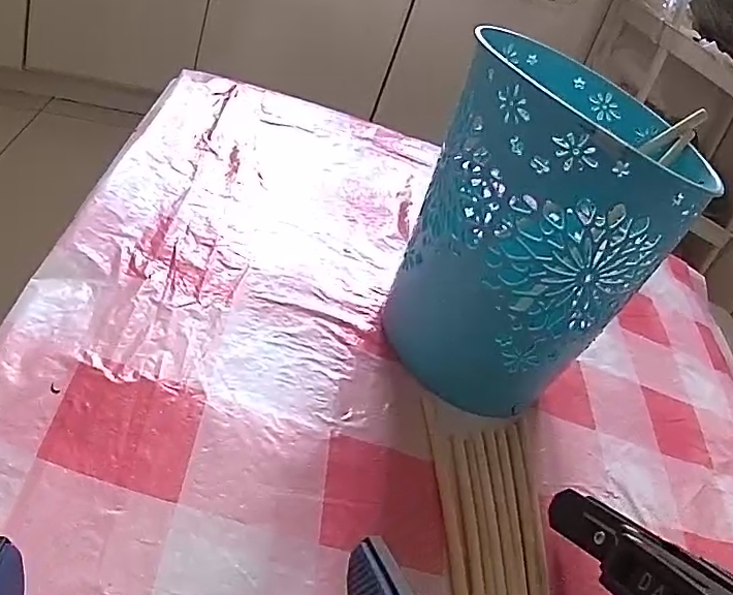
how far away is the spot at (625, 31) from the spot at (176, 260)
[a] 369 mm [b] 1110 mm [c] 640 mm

[b] 1110 mm

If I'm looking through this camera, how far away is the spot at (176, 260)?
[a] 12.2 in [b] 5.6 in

[a] 12.2 in

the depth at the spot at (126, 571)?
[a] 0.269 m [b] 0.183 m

[b] 0.183 m

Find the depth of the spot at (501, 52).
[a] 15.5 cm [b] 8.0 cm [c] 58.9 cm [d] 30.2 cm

[d] 30.2 cm

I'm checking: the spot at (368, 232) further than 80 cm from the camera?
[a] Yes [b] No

[b] No

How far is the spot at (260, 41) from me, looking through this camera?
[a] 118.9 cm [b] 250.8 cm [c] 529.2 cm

[a] 118.9 cm

